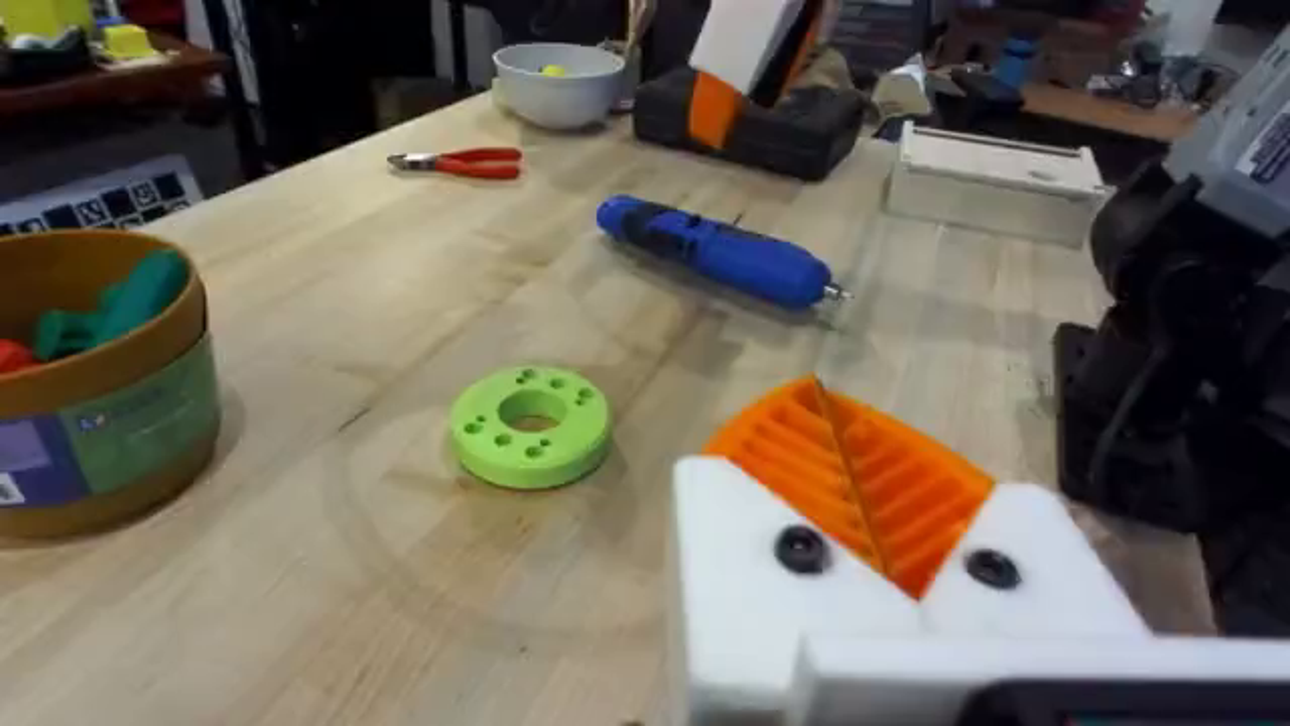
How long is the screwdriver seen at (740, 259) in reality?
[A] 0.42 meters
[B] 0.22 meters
[B]

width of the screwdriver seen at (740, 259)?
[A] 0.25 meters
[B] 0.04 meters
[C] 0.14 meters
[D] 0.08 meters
[B]

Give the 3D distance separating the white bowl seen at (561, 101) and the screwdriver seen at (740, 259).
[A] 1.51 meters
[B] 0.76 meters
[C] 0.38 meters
[C]

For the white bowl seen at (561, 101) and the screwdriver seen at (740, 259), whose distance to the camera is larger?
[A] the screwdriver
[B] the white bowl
[B]

